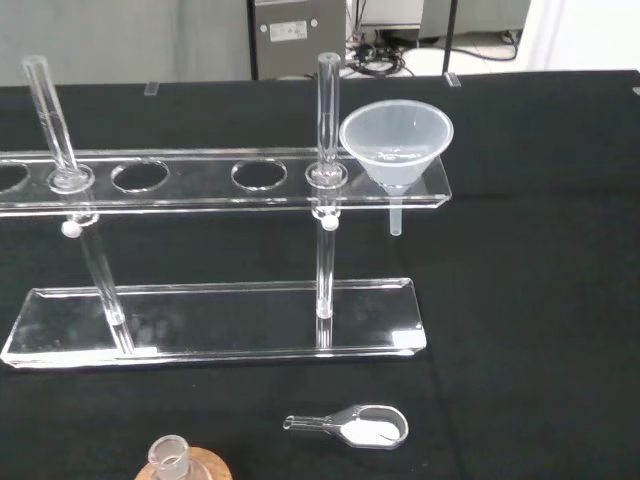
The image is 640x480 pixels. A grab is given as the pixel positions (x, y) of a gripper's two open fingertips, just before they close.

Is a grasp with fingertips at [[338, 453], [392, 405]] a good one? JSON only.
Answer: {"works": true}

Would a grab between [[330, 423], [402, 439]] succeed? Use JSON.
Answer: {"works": false, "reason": "too_narrow"}

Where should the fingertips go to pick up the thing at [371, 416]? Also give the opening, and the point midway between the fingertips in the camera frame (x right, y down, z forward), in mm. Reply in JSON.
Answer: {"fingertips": [[351, 404], [354, 460]], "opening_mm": 53, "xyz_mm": [26, 165, 530]}

